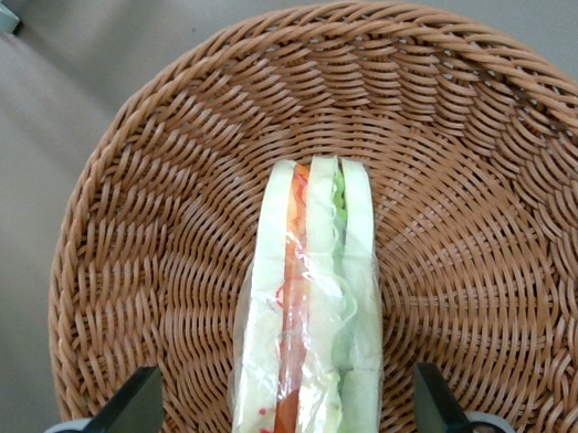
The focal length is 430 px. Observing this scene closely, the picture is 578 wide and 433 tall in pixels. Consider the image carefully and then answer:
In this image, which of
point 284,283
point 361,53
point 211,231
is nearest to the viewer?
point 284,283

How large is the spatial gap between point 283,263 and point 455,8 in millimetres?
177

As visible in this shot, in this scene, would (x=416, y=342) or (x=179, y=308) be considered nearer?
(x=416, y=342)

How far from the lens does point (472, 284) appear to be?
21.2 centimetres

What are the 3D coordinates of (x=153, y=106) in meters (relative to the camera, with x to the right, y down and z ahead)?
(-0.066, -0.054, 0.214)

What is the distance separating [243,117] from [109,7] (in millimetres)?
138

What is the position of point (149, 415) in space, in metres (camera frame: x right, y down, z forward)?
(-0.044, 0.063, 0.138)

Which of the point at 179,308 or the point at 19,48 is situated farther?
the point at 19,48

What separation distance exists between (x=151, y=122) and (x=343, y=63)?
0.100 metres

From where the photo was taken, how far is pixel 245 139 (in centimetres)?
24.7

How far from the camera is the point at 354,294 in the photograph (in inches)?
6.14

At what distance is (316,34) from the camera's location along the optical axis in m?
0.191

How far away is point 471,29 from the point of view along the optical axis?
172 mm

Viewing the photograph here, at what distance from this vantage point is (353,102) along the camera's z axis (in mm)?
228

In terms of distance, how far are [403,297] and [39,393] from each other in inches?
9.75

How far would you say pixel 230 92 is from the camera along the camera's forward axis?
0.220 metres

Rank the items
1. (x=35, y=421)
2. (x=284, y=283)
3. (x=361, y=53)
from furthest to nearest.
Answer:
(x=35, y=421), (x=361, y=53), (x=284, y=283)

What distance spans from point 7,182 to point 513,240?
324 millimetres

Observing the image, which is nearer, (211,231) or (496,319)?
(496,319)

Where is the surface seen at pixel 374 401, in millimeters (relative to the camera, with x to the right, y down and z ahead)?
(28, 60, 138)

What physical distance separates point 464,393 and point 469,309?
42 mm

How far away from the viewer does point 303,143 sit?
232 mm

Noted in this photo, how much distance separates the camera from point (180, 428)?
240 millimetres
